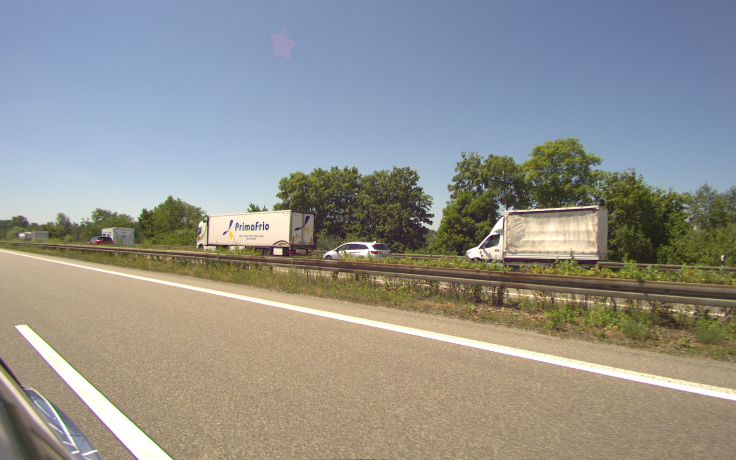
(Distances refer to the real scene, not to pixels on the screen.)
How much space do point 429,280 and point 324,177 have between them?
42891 millimetres

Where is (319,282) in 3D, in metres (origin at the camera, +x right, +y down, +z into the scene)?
(-1.23, 1.49, 10.88)

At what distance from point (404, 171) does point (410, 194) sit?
2654 millimetres

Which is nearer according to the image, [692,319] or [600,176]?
[692,319]

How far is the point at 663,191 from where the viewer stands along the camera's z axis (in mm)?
27270

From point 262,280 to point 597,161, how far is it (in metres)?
28.1

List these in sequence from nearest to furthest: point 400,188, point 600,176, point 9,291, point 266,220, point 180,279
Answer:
1. point 9,291
2. point 180,279
3. point 600,176
4. point 266,220
5. point 400,188

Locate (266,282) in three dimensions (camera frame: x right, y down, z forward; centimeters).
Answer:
(-291, 160, 1164)

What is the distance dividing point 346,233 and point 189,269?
28.8 meters

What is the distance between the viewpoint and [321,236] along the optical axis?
1208 inches

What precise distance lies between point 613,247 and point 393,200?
2518cm

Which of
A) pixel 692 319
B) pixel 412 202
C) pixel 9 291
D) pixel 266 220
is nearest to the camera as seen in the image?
pixel 692 319

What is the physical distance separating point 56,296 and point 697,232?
29822 mm

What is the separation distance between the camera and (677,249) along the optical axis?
23.0 metres

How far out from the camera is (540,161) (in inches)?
1169

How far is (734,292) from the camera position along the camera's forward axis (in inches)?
209

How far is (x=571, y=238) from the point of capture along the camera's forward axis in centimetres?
1819

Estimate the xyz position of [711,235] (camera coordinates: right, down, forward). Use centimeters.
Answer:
(2007, 38, 2196)

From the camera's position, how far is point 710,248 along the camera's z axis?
71.0 feet

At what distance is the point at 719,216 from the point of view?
24245mm

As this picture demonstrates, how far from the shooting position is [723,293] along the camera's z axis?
542cm

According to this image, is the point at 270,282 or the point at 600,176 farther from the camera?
the point at 600,176

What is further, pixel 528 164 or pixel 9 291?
pixel 528 164
